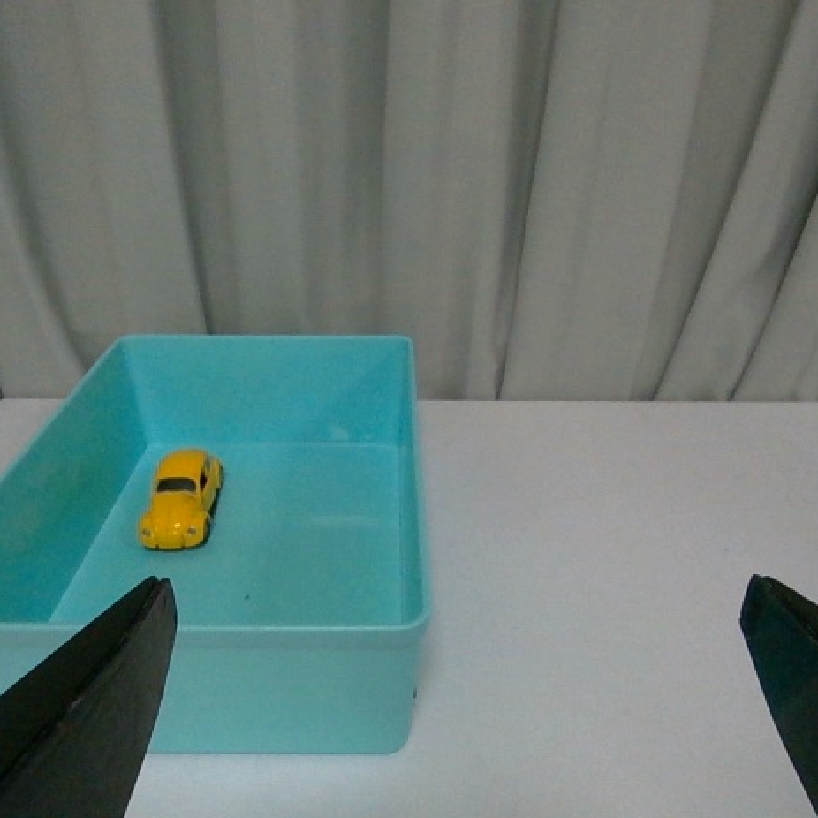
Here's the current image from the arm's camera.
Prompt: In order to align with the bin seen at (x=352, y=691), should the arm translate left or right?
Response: left

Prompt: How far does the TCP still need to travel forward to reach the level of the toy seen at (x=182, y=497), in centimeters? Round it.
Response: 32

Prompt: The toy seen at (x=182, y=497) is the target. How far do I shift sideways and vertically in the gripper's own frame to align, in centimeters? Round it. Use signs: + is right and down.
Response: (-15, 21)

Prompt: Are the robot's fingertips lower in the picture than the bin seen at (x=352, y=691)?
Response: no

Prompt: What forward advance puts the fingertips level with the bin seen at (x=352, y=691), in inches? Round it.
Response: 6

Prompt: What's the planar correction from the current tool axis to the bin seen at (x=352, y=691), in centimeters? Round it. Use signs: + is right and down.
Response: (-2, 20)

